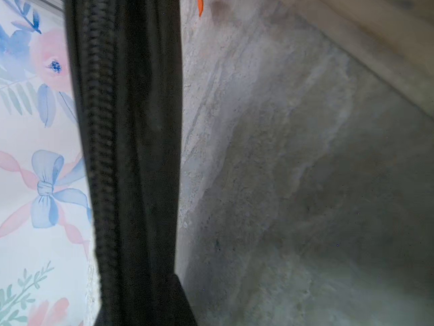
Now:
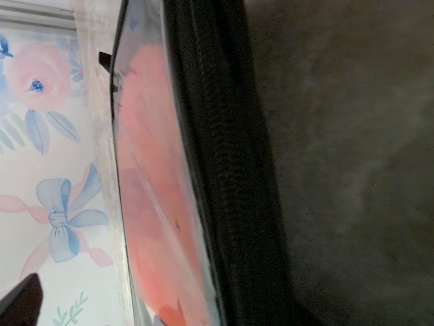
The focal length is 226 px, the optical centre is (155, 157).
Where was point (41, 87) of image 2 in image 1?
[58, 69]
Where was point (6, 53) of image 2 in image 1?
[35, 28]
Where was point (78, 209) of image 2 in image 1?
[65, 185]
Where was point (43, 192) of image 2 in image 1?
[37, 160]
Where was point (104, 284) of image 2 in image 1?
[71, 259]
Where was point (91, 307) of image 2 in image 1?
[55, 277]
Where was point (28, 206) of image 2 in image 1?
[21, 169]
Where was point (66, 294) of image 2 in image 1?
[35, 259]
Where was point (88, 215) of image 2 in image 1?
[72, 193]
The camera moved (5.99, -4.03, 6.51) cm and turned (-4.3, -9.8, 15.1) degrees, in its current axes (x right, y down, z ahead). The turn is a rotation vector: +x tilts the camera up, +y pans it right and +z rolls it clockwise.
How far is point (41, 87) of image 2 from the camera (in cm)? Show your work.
Match in image 1: (58, 69)
Lens distortion: small, but non-square pixels can throw off triangulation
Depth ~ 47.0 cm
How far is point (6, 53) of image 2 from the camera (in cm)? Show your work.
Match in image 1: (35, 28)
Lens distortion: small, but non-square pixels can throw off triangulation
Depth ~ 45.5 cm
